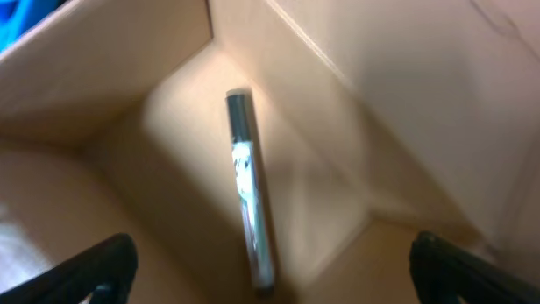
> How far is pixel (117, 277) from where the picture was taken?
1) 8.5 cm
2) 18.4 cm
1
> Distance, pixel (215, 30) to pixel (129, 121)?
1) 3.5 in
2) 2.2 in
1
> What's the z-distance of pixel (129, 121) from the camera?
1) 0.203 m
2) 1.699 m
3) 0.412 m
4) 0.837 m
1
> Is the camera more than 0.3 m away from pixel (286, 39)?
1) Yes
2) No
2
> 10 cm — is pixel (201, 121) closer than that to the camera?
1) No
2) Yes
1
